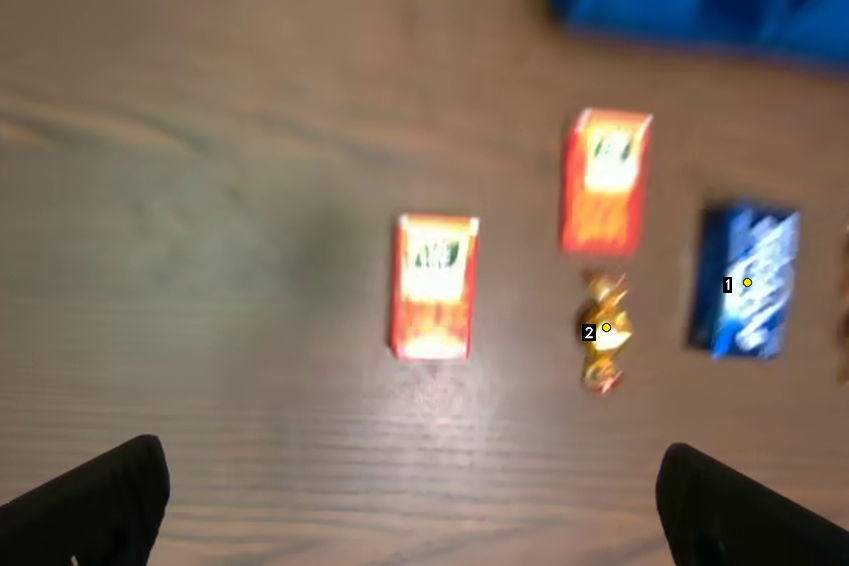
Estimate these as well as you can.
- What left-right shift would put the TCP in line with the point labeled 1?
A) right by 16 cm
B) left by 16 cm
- A
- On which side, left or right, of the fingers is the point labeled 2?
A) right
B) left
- A
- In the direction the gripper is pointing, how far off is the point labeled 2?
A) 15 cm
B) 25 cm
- A
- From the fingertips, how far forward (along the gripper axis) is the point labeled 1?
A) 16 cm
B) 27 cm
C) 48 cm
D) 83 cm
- A
